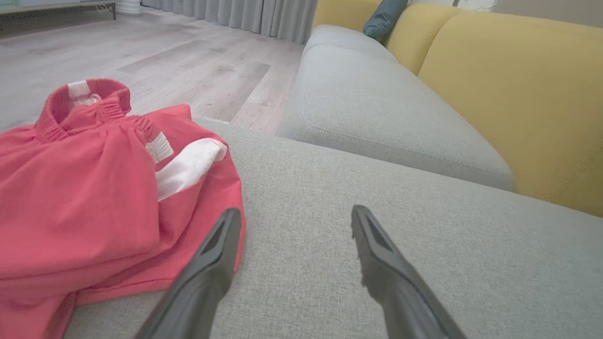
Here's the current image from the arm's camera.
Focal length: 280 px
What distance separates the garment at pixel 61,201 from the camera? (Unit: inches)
6.1 inches

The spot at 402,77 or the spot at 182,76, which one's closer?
the spot at 402,77

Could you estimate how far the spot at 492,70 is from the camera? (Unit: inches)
36.6 inches

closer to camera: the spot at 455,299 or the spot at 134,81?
the spot at 455,299

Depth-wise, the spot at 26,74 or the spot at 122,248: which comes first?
the spot at 122,248

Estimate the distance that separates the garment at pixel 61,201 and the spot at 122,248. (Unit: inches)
1.7 inches

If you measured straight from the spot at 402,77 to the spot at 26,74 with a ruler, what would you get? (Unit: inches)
66.3 inches

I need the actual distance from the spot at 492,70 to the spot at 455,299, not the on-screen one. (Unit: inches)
37.5 inches

